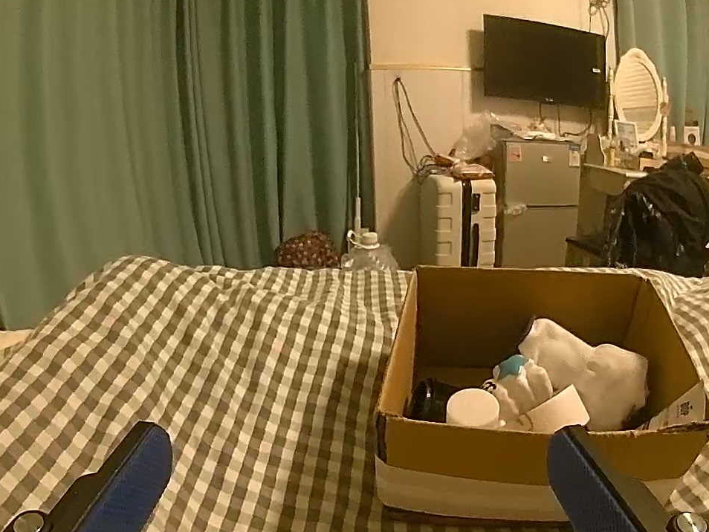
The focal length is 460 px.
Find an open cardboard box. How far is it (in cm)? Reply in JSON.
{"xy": [533, 450], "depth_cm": 23.6}
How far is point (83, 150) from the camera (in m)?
1.077
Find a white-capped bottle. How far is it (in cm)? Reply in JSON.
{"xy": [473, 407], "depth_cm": 26.2}
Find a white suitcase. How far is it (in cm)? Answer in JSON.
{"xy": [458, 220], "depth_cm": 189.6}
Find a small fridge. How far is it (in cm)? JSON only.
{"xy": [536, 201], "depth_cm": 193.2}
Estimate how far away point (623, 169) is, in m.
1.998
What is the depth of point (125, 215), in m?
1.356
